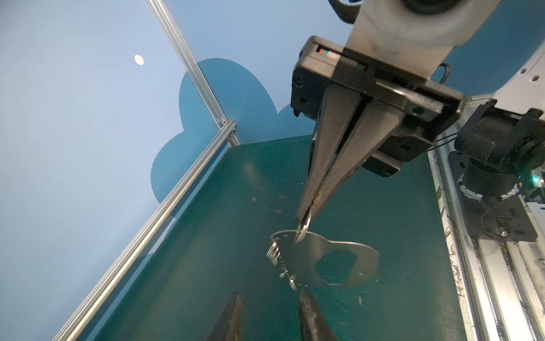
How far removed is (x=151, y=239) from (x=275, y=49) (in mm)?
629

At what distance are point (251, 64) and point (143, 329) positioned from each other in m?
0.73

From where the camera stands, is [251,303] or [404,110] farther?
[251,303]

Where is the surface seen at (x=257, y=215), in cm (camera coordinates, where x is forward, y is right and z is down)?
(52.2, -3.0, 6.8)

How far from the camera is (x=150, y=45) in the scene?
571 mm

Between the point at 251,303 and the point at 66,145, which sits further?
the point at 66,145

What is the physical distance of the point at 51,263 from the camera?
41.0 cm

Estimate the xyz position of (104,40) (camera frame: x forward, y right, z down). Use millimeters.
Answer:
(481, -410, -349)

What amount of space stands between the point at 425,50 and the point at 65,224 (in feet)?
2.11

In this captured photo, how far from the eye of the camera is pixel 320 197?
10.6cm

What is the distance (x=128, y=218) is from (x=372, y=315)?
1.993 ft

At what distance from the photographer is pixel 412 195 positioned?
39.2 cm

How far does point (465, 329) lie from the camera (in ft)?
0.81

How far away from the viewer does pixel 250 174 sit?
0.66 meters

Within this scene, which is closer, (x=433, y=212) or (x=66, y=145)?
(x=433, y=212)

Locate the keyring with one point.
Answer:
(309, 260)

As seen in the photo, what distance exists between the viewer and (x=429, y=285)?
0.956 feet

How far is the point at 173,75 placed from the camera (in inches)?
24.92
